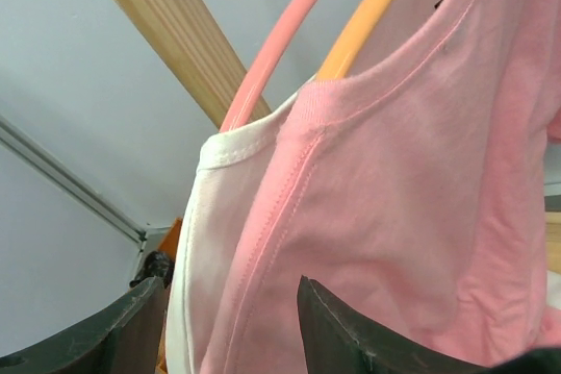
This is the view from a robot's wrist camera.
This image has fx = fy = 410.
The side of the gripper that the wooden rod at [171, 15] is on is the left.
Along the tool axis, the wooden rod at [171, 15] sits beyond the tool tip by 17 centimeters.
